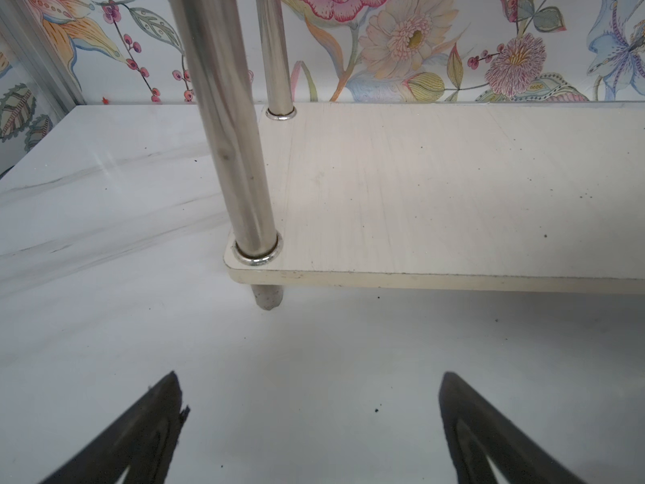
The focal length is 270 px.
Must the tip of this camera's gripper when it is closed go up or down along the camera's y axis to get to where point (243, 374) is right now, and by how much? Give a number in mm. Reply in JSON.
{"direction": "down", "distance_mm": 38}

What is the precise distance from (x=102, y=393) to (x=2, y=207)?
9.70 inches

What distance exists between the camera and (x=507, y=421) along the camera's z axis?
74 millimetres

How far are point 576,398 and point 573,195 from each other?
132 mm

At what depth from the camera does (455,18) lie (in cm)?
39.6

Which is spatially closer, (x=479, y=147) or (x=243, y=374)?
(x=243, y=374)

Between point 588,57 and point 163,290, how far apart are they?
26.88 inches

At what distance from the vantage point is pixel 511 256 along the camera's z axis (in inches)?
6.92

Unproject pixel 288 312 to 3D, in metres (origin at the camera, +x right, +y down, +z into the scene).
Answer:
(-0.028, 0.053, 0.217)

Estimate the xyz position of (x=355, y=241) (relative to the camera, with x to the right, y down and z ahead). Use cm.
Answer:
(2.1, -0.1, 17.9)

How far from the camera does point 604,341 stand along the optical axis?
8.38 inches

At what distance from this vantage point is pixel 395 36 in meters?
0.406

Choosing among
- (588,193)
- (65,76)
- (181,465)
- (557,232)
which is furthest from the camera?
(65,76)

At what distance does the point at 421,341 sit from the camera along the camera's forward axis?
20.8 centimetres

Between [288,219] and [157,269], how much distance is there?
0.448ft

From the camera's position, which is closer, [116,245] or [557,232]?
[557,232]

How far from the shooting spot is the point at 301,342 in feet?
0.668

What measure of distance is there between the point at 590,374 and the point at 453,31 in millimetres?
435

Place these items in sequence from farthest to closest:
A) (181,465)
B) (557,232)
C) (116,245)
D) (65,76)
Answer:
(65,76) → (116,245) → (557,232) → (181,465)

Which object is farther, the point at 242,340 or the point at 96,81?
the point at 96,81

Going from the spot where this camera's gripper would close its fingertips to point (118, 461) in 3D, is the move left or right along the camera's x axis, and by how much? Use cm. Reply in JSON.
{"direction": "left", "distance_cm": 4.6}

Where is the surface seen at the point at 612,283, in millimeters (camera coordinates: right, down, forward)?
(173, 23, 170)

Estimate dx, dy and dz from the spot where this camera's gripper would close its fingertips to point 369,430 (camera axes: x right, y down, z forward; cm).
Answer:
(3.3, 6.2, 7.7)

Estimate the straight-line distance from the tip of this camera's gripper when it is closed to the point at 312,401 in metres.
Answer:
0.099

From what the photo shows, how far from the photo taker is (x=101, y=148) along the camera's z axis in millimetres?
334

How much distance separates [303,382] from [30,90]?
21.69 inches

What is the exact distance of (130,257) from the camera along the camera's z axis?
0.792 feet
